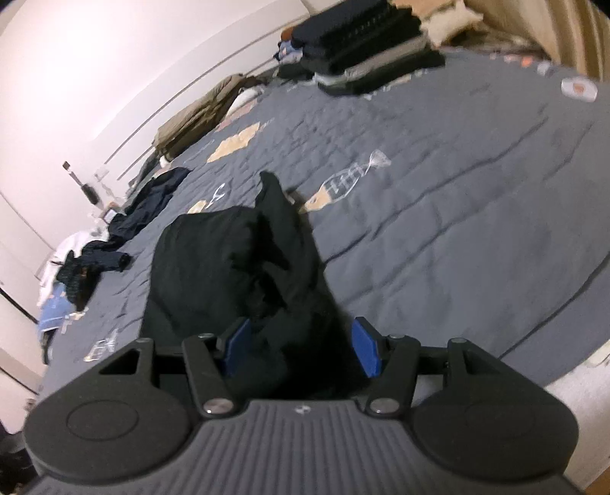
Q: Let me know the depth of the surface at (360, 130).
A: around 0.439 meters
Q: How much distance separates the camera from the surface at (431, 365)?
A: around 0.082 meters
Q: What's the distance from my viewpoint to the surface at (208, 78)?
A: around 1.456 meters
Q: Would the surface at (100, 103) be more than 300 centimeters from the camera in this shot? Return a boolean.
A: false
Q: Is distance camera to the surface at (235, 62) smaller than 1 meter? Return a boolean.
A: false
